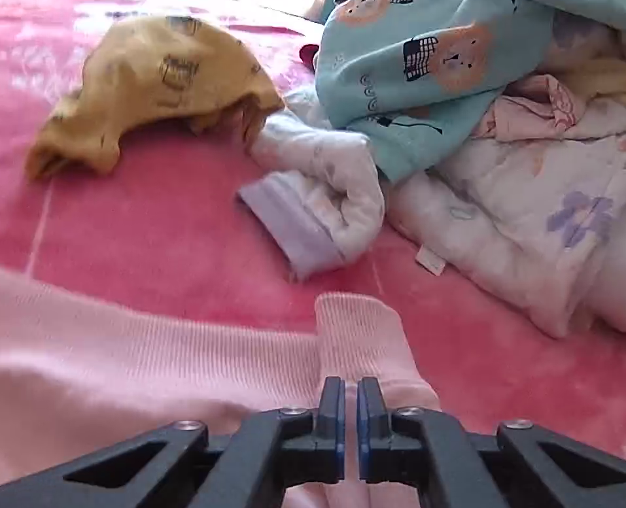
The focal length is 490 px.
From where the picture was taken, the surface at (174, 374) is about 6.8 in away.
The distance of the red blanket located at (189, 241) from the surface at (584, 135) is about 11.3 in.
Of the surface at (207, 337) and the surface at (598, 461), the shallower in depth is the surface at (598, 461).
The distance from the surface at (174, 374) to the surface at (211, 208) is 5.1 in.
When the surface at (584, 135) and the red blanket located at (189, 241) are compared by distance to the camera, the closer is the red blanket located at (189, 241).
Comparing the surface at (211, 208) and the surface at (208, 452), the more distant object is the surface at (211, 208).
